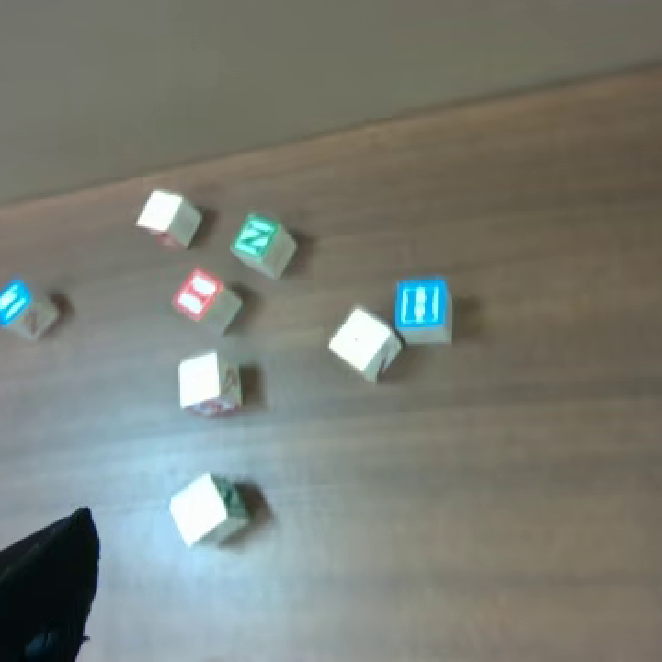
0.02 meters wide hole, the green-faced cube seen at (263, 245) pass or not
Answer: No.
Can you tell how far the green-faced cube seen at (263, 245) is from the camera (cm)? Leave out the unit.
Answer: 41.6
